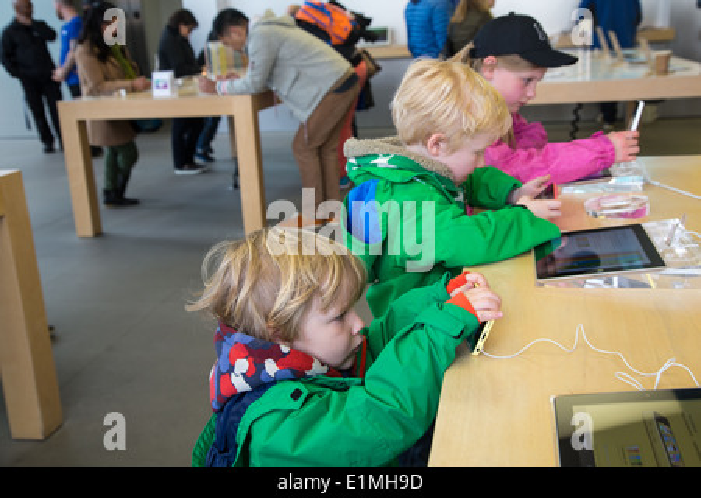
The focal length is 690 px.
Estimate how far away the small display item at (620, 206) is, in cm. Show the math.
Edges: (584, 206), (649, 206)
True span ≈ 15.6 cm
Span in the image = 649 − 584 = 65 px
Distance from the camera = focal length × true span ÷ span in the image = 690 × 15.6 ÷ 65 = 165.6 cm
